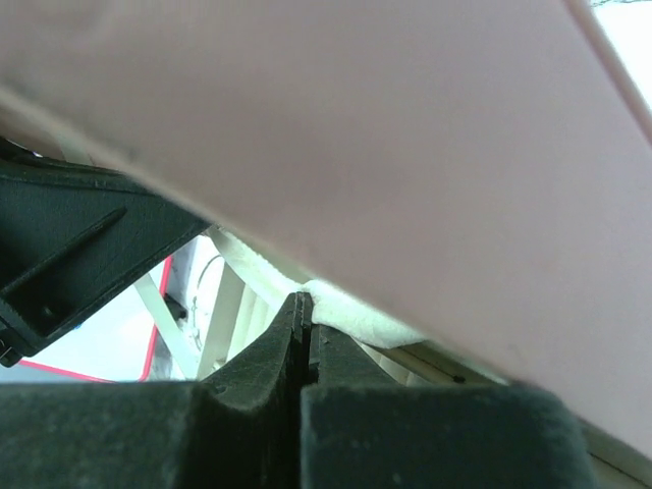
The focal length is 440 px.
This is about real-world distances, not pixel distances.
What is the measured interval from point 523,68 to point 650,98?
0.475ft

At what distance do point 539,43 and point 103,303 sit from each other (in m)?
0.161

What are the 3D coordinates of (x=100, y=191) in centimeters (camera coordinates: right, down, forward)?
(-8.2, -1.9, 16.1)

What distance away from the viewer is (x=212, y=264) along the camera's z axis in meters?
0.468

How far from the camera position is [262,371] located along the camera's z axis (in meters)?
0.082

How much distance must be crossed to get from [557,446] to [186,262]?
51.9 cm

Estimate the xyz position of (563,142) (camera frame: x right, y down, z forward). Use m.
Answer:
(0.044, -0.019, 0.080)

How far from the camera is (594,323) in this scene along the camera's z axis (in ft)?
0.287

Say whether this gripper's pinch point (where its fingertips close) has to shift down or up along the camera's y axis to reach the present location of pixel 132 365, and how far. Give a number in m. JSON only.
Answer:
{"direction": "down", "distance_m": 0.117}

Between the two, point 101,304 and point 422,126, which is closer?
point 422,126

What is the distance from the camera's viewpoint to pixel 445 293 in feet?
0.247

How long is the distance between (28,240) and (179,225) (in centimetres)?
5.1

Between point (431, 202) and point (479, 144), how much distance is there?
0.013 m

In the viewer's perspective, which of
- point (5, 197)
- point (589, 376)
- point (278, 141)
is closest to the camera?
point (278, 141)

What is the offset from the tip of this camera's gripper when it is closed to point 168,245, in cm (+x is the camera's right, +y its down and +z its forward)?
(-5.6, -2.0, 2.2)

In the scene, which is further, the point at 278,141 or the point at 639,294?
the point at 639,294

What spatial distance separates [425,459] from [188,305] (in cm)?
50.1

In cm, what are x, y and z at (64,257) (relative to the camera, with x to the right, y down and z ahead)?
(-9.3, 0.5, 15.7)

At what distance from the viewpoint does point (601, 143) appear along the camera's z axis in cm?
8.4

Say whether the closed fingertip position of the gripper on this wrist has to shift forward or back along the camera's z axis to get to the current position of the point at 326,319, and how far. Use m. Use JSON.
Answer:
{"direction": "back", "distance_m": 0.031}

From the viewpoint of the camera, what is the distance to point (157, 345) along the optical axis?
19.78 inches

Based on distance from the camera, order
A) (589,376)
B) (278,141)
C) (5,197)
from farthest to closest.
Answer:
(5,197) → (589,376) → (278,141)

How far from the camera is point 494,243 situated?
0.078 meters

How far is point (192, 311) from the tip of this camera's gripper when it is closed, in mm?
380

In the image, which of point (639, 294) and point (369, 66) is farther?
point (639, 294)

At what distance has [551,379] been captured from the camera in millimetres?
84

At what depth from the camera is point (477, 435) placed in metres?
0.031
